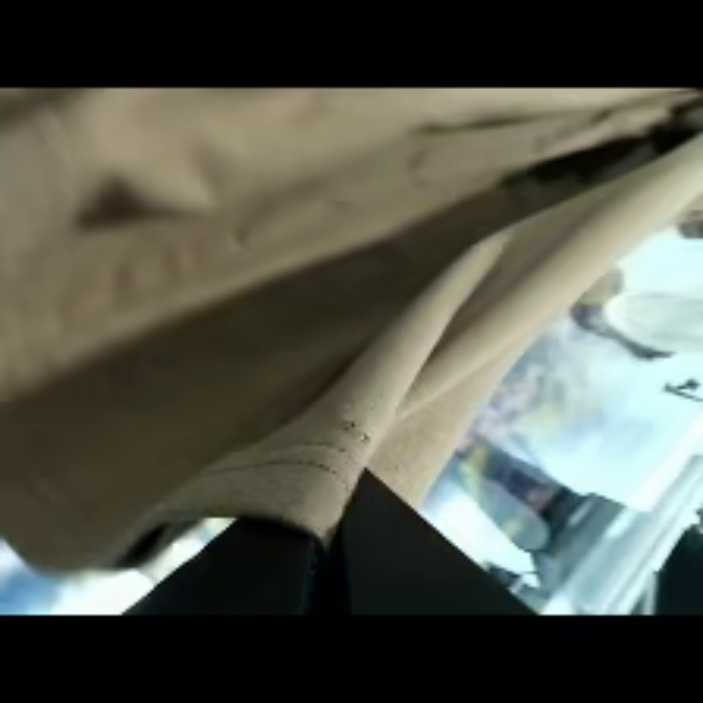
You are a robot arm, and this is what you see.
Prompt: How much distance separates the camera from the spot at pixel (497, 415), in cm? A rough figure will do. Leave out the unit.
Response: 49

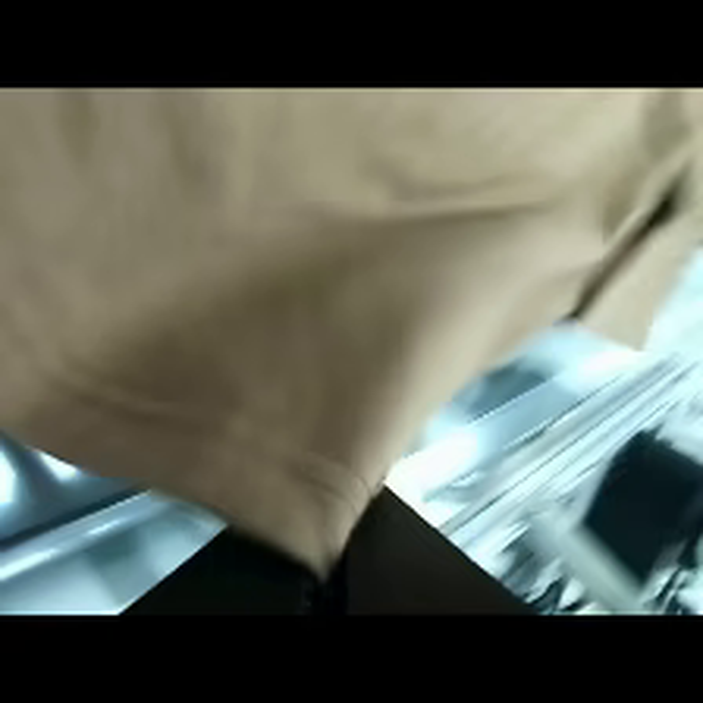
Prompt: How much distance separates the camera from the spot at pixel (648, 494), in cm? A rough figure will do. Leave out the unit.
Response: 56

